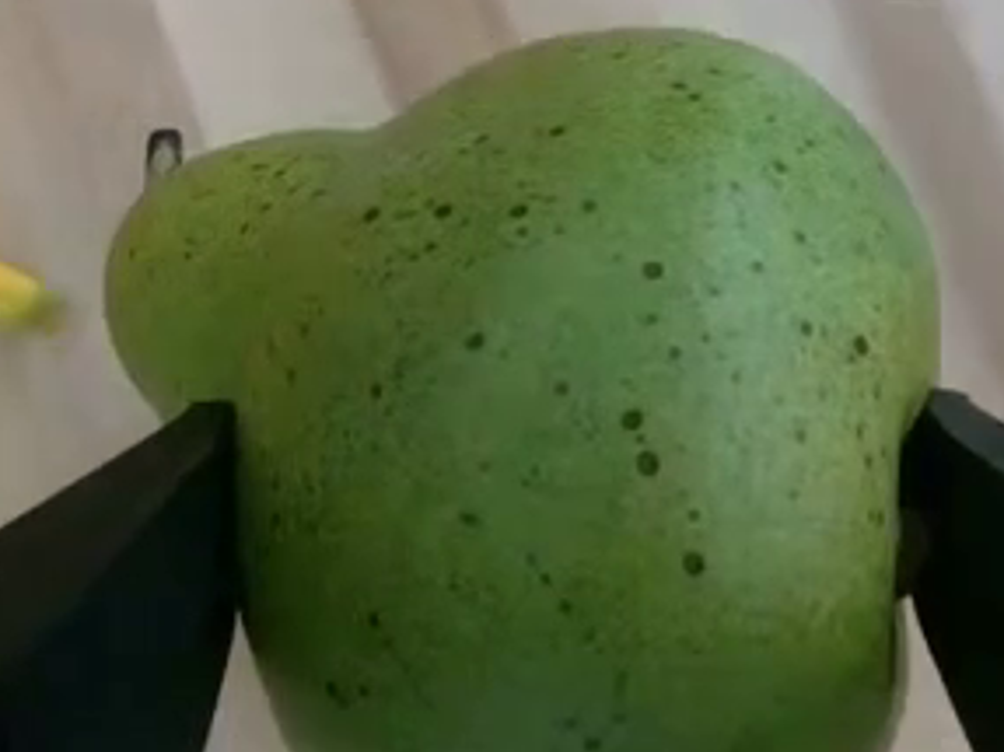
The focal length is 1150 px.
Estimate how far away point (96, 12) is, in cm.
19.3
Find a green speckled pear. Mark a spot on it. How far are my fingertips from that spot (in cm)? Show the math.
Where the fingertips would meet: at (597, 465), depth ≈ 10.9 cm
Green speckled pear: at (550, 309), depth ≈ 8.7 cm
Ahead = object depth - fingertip depth = 8.7 - 10.9 = -2.2 cm
Right of the fingertips ≈ -0.6 cm
Down from the fingertips ≈ -1.6 cm
Total distance = √(ahead² + right² + down²) = √((-2.2)² + (-0.6)² + (-1.6)²) = 2.8 cm
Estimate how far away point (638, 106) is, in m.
0.10
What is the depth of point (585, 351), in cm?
8.6
